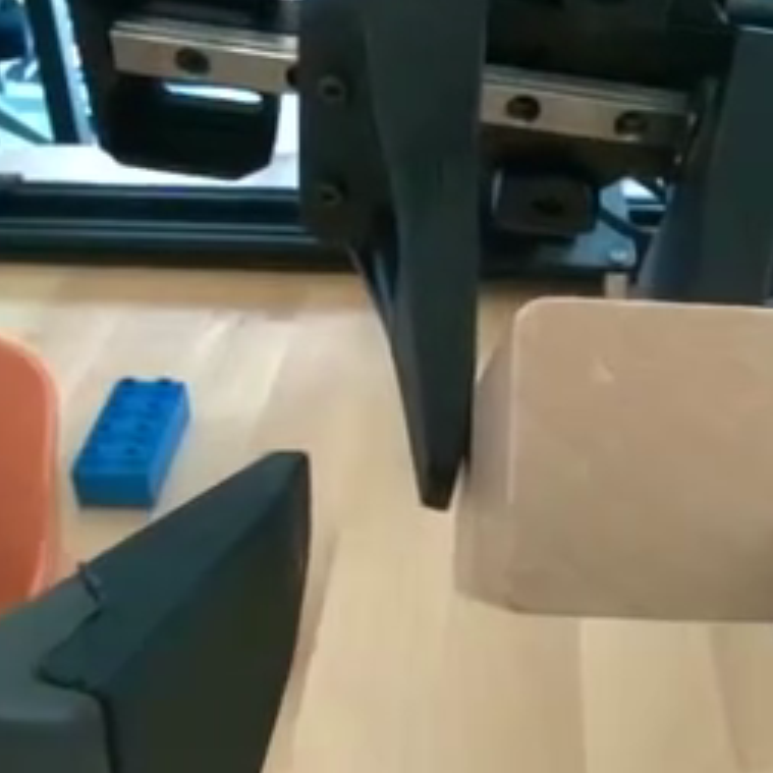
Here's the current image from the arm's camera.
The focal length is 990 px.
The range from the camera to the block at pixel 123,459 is 0.40 meters.
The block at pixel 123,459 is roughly 0.04 meters across.
